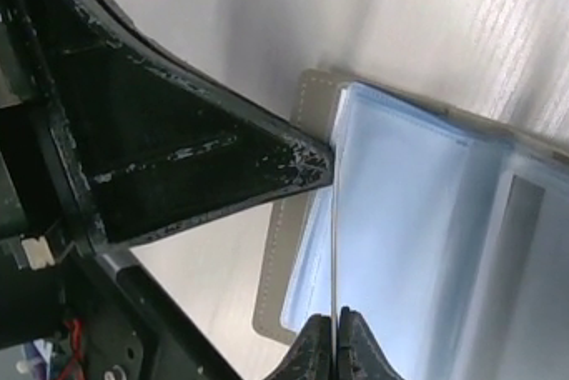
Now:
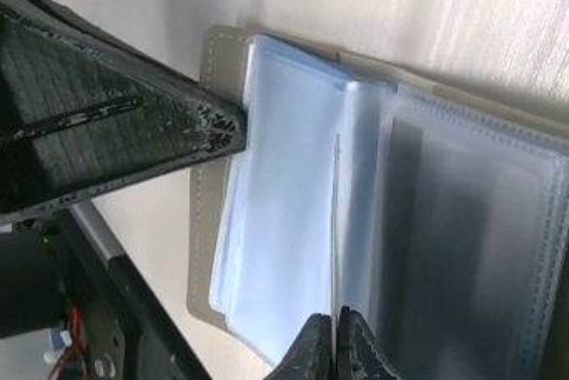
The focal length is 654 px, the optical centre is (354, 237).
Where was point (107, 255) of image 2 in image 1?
[115, 267]
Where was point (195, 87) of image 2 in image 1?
[290, 126]
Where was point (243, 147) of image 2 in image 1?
[331, 182]
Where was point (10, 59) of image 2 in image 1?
[120, 95]
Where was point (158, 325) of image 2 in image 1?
[183, 337]
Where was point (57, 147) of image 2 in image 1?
[159, 179]
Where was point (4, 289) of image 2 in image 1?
[8, 296]
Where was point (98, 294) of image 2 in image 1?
[113, 303]
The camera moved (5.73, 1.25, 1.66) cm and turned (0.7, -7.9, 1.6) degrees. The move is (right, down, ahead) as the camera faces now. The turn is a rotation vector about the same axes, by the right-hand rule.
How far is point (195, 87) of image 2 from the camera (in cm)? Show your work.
In image 1: (290, 126)
Lens distortion: small
With the camera's turn undone = (290, 126) rotated by (-0.7, 7.9, -1.6) degrees = (377, 135)
Shift in x = 377 - 195 = 182 px
Pixels from centre = 377 - 354 = 23 px
Depth = (focal length * move right - pixels from centre * move ahead) / shift = (654 * 5.73 - 23 * 1.66) / 182 = (3747.42 - 38.18) / 182 = 3709.24 / 182 = 20.4 cm
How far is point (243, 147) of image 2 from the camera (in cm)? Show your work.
In image 1: (331, 182)
Lens distortion: small
With the camera's turn undone = (331, 182) rotated by (-0.7, 7.9, -1.6) degrees = (420, 189)
Shift in x = 420 - 243 = 177 px
Pixels from centre = 420 - 354 = 66 px
Depth = (focal length * move right - pixels from centre * move ahead) / shift = (654 * 5.73 - 66 * 1.66) / 177 = (3747.42 - 109.56) / 177 = 3637.86 / 177 = 20.6 cm
